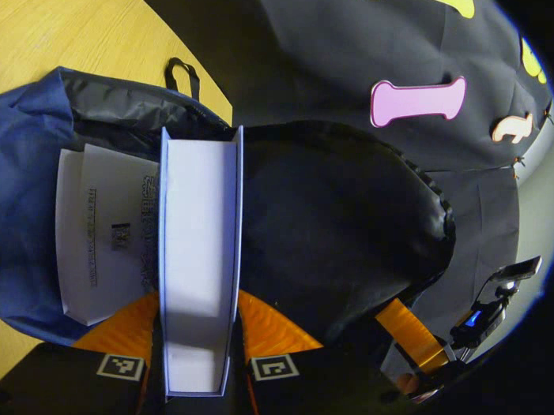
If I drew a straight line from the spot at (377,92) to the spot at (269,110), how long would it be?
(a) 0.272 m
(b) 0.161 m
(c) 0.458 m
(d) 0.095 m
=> a
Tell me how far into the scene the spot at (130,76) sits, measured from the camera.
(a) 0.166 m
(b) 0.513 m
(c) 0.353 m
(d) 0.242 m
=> d
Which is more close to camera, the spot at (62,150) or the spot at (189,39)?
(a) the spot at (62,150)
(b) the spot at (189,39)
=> a
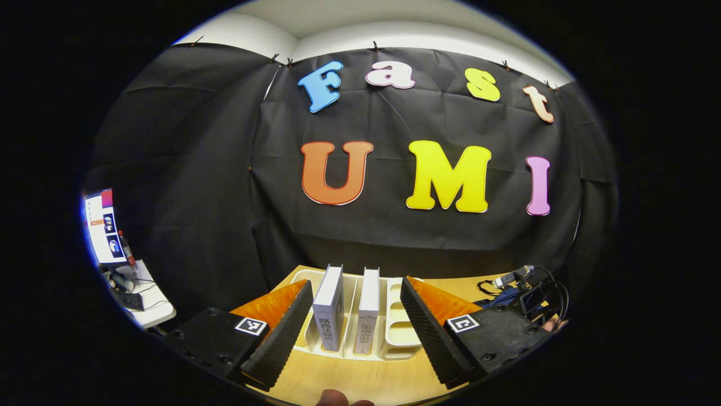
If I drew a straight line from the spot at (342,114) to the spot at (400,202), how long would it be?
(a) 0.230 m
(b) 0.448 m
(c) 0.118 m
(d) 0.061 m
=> b
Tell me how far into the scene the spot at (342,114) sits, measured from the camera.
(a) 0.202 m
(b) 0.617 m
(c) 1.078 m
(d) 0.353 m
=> b
